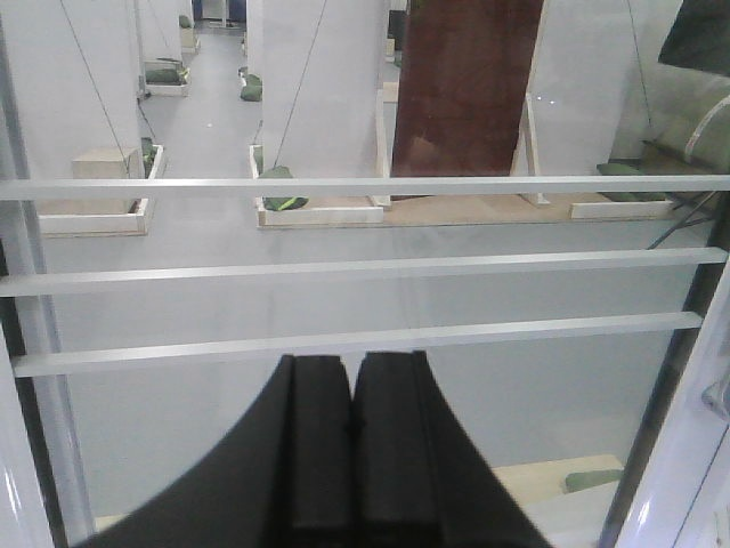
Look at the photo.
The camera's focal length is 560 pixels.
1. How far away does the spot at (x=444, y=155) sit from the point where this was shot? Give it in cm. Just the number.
41.3
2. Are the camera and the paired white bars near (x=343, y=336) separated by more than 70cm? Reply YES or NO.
NO
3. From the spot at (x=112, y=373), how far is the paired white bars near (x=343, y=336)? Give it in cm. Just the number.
18.3
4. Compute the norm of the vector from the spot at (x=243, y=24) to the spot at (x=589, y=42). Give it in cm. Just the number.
24.0
